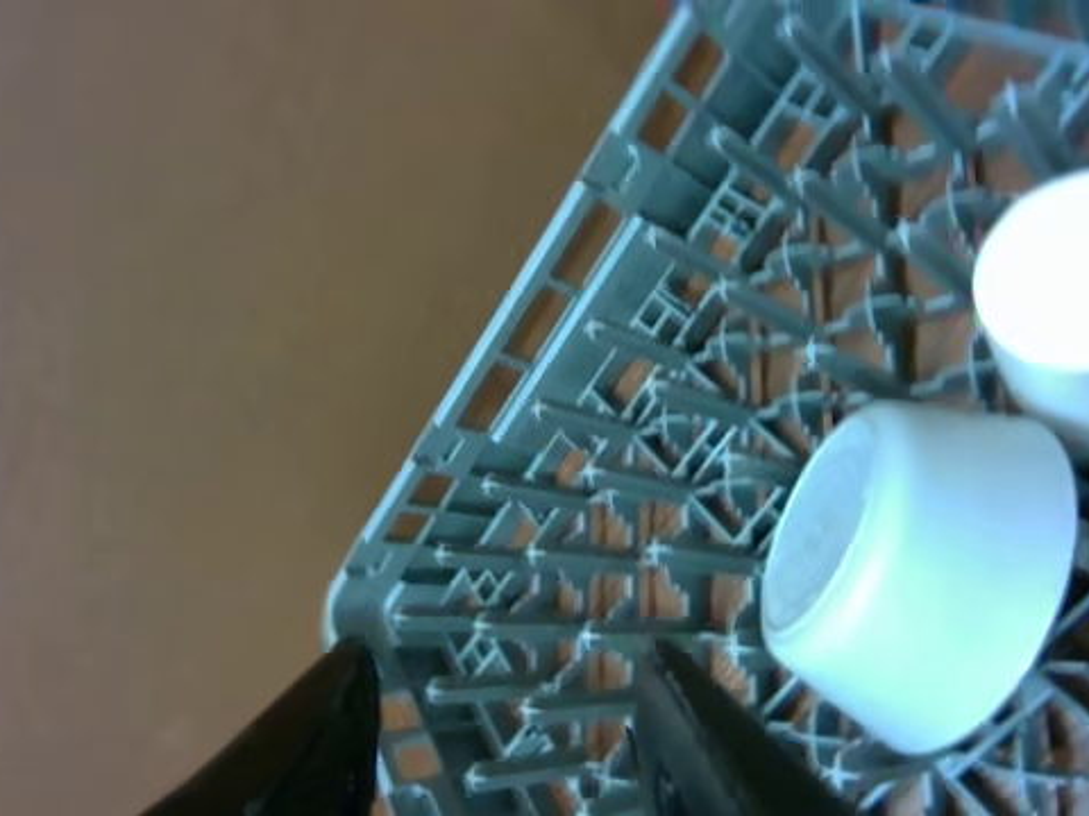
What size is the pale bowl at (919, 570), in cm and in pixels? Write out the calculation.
True span ≈ 10.9 cm
Edges: (851, 715), (988, 416)
Span in pixels = √((988 - 851)² + (715 - 416)²) = 329 px
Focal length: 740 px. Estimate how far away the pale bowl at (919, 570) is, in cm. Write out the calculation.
Distance from the camera = focal length · true span / span in pixels = 740 · 10.9 / 329 = 24.5 cm
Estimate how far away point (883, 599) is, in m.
0.235
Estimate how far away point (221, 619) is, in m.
0.544
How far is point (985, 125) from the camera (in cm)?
32.4
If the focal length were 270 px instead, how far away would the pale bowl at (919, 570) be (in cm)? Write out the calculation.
Distance from the camera = focal length · true span / span in pixels = 270 · 10.9 / 329 = 8.9 cm
